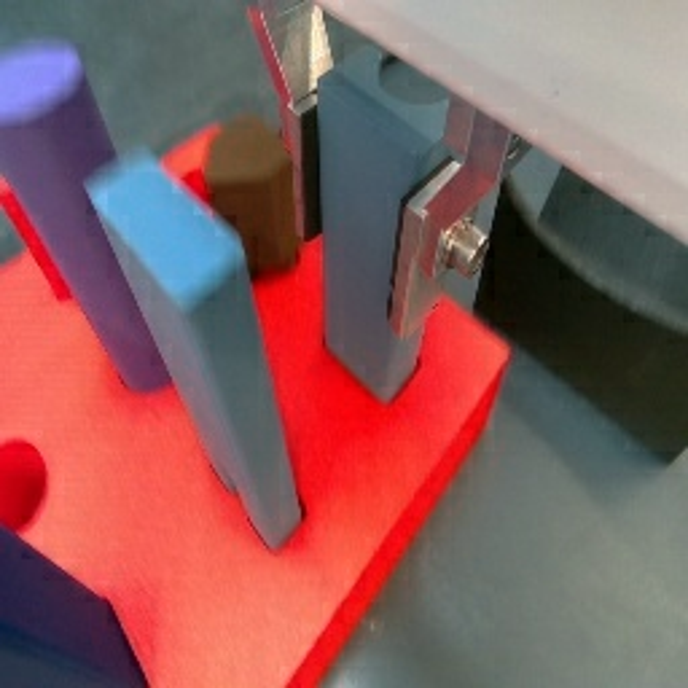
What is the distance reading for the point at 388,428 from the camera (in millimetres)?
175

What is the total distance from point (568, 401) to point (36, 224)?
0.833 feet

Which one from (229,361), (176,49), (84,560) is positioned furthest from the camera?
(176,49)

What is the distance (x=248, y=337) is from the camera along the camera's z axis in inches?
3.63

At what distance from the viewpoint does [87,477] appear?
17.2 cm

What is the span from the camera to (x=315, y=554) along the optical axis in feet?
0.500

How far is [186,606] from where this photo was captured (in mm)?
146

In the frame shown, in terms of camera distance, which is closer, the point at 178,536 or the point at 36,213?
the point at 36,213

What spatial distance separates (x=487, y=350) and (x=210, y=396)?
13.7 centimetres

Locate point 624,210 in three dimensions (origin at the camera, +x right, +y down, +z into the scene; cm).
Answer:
(18.4, -6.5, 26.5)

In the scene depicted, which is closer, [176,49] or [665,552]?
[665,552]

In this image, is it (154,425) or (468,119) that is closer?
(468,119)

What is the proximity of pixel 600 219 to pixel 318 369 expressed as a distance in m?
0.211

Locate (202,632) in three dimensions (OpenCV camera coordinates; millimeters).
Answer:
(-45, 73, 141)

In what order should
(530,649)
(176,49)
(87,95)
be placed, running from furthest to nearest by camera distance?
(176,49)
(530,649)
(87,95)

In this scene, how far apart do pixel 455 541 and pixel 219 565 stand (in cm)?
11.2

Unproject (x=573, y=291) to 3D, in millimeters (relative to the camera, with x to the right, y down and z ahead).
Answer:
(119, -21, 210)

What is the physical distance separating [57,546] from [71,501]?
0.045ft

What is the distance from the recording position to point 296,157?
14.0cm

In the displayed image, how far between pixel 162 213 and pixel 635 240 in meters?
0.286

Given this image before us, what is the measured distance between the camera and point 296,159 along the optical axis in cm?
14.1

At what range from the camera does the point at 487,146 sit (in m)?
0.095

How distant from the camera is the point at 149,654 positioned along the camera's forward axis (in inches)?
5.48
